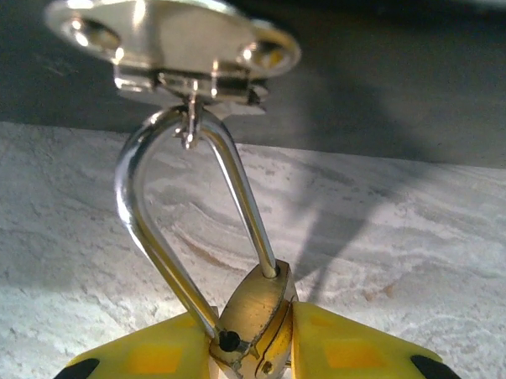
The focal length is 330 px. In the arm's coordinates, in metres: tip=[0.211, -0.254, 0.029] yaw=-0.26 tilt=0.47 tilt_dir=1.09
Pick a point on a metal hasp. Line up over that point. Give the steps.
Metal hasp: pixel (195, 53)
Spot straight below the gripper: (251, 324)
Gap right in the image ≈ -0.013 m
Gap up in the image ≈ 0.054 m
Image right, in the arm's axes = (cos(yaw), sin(yaw)) = (cos(-0.26), sin(-0.26)) = (0.966, -0.257)
Image up, in the arm's axes = (-sin(yaw), cos(yaw)) = (0.257, 0.966)
Move = gap right × image right + gap up × image up = -0.013 × (0.966, -0.257) + 0.054 × (0.257, 0.966) = (0.001, 0.056) m
New position = tip + move = (0.211, -0.254) + (0.001, 0.056) = (0.212, -0.198) m
Distance to move = √(0.001² + 0.056²) = 0.056 m
Lined up before the move (within 0.02 m)? 0.056 ≥ 0.02, so no
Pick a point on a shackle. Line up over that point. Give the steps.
Shackle: pixel (167, 122)
Spot straight below the gripper: (251, 324)
Gap right in the image ≈ -0.019 m
Gap up in the image ≈ 0.048 m
Image right, in the arm's axes = (cos(yaw), sin(yaw)) = (cos(-0.26), sin(-0.26)) = (0.966, -0.257)
Image up, in the arm's axes = (-sin(yaw), cos(yaw)) = (0.257, 0.966)
Move = gap right × image right + gap up × image up = -0.019 × (0.966, -0.257) + 0.048 × (0.257, 0.966) = (-0.006, 0.051) m
New position = tip + move = (0.211, -0.254) + (-0.006, 0.051) = (0.205, -0.203) m
Distance to move = √((-0.006)² + 0.051²) = 0.051 m
Lined up before the move (within 0.02 m)? 0.051 ≥ 0.02, so no
